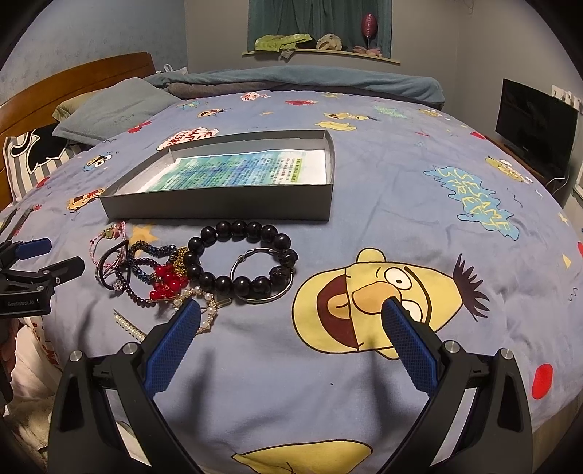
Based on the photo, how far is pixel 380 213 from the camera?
0.203m

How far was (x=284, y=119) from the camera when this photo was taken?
526 mm

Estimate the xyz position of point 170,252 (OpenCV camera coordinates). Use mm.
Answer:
(-111, 12, 192)

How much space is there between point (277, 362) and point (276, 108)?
2.491 ft

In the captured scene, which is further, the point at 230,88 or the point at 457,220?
the point at 230,88

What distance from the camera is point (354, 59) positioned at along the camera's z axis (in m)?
1.647

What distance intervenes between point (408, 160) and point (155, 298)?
387 mm

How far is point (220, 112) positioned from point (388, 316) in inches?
32.21

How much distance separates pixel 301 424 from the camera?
3.78 inches

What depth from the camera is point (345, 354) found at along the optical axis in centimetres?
12.5

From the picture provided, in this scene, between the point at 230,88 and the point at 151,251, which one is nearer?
the point at 151,251

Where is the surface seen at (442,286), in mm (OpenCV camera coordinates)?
(124, 37, 147)

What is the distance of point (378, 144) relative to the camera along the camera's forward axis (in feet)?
1.213

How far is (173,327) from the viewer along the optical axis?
0.261 ft

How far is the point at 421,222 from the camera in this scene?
0.191 metres

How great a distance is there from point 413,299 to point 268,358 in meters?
0.109

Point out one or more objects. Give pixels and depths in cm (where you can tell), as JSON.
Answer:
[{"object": "grey shallow box", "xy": [219, 210], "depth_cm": 20.5}, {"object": "black bead bracelet", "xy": [233, 255]}, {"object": "dark monitor", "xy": [536, 120]}, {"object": "pearl bracelet", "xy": [204, 306]}, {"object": "pearl hair clip", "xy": [129, 328], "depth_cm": 14.4}, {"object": "wooden headboard", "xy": [73, 80]}]

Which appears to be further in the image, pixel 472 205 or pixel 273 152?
pixel 273 152
